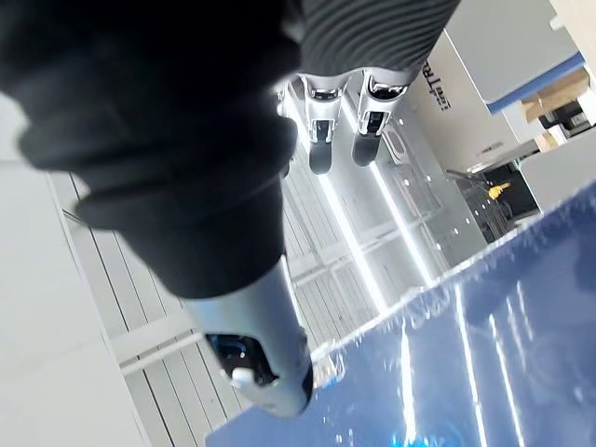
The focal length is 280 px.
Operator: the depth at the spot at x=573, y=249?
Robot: ~16.7 cm.
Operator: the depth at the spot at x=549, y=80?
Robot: ~89.6 cm.
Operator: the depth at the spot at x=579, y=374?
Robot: ~15.0 cm.
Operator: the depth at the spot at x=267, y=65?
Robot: ~4.3 cm.
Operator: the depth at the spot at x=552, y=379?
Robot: ~15.7 cm.
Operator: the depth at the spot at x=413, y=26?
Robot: ~7.1 cm.
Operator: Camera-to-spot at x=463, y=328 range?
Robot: ~19.4 cm.
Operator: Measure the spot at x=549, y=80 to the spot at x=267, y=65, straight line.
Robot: ~129.6 cm.
